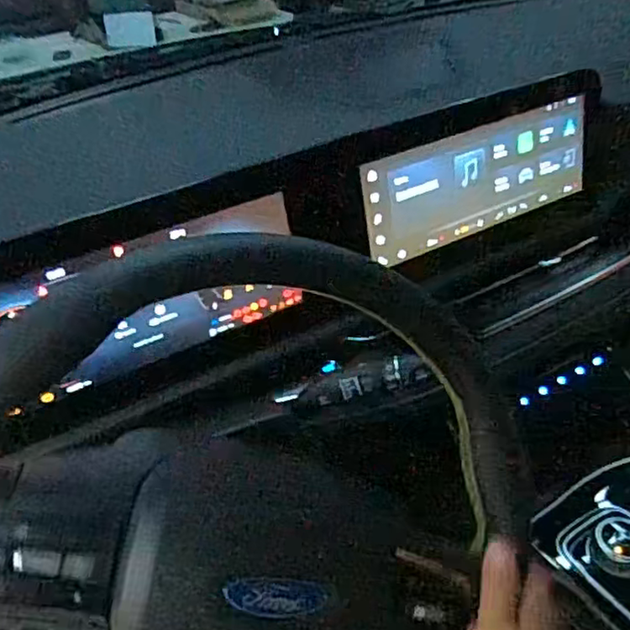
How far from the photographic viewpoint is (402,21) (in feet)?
3.103

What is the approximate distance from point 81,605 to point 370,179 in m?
0.418

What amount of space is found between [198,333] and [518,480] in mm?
356

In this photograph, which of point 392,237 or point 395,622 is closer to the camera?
point 395,622

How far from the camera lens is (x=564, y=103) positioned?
2.224 ft

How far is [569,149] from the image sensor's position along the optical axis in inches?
27.52

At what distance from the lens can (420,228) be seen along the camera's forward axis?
0.632m

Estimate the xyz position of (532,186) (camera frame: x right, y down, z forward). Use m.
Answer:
(0.240, -0.142, 0.692)

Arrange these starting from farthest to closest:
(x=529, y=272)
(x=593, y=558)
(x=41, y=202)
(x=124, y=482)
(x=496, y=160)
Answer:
(x=41, y=202) → (x=529, y=272) → (x=496, y=160) → (x=593, y=558) → (x=124, y=482)

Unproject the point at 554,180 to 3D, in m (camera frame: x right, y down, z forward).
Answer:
(0.270, -0.152, 0.706)

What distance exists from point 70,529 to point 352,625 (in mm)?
215

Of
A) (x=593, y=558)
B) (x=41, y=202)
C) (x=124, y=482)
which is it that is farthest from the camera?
(x=41, y=202)

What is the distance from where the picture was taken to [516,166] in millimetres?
671

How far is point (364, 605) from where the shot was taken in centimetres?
43.2

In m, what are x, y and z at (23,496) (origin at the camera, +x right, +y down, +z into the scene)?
(-0.140, 0.087, 0.301)

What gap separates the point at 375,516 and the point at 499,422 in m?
0.254

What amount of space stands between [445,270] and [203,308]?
267mm

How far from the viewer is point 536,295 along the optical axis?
71.9 cm

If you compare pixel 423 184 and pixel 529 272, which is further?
pixel 529 272

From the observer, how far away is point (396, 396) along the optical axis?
47.9 cm

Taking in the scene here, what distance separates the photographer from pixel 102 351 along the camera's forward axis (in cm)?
51.6

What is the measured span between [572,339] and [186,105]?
62.3 centimetres

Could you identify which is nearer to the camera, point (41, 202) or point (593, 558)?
point (593, 558)
